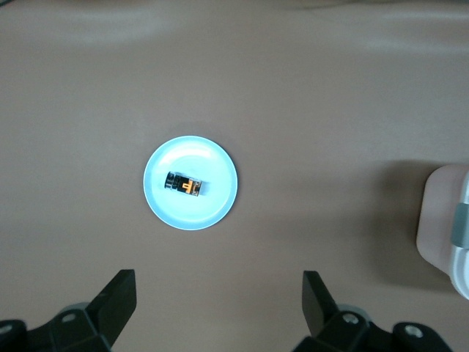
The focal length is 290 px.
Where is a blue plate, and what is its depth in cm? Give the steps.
Pixel: (193, 157)
Edge pixels: (143, 182), (237, 182)
Span in the image = 237 - 143 = 94 px
Physical span ~ 18.5 cm
Distance from the camera = focal length * physical span / span in the image = 290 * 18.5 / 94 = 57.1 cm
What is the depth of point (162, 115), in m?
0.57
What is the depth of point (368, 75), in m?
0.55
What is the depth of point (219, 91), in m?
0.56
